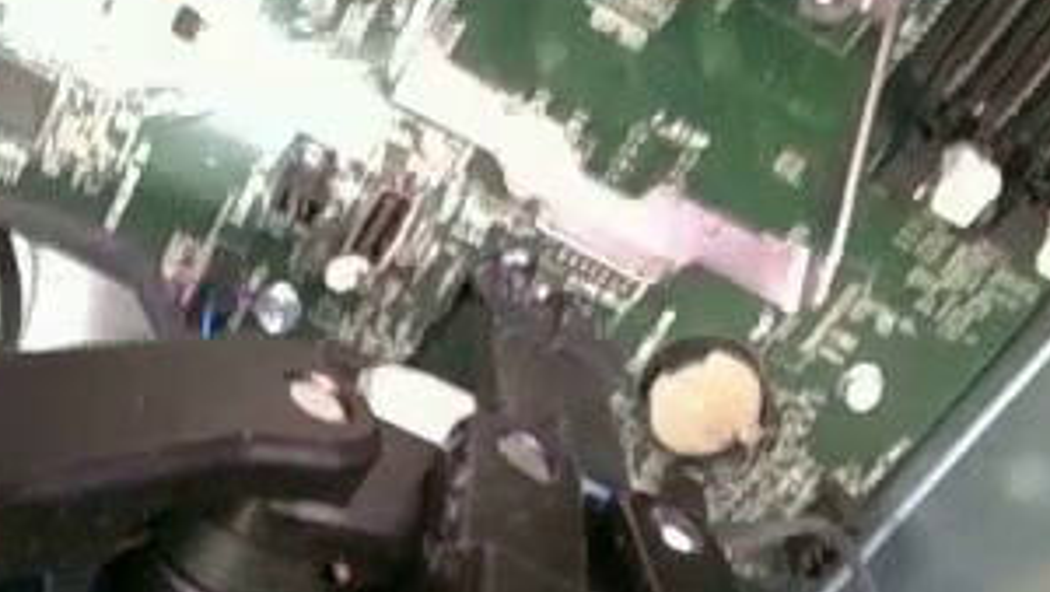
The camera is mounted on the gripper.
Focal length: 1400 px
Without touching the camera, which way should the coin battery be moved sideways so that it's centred horizontally in the frame?
left
Is the coin battery narrow enough to fit between gripper fingers that open to 1 cm?
no
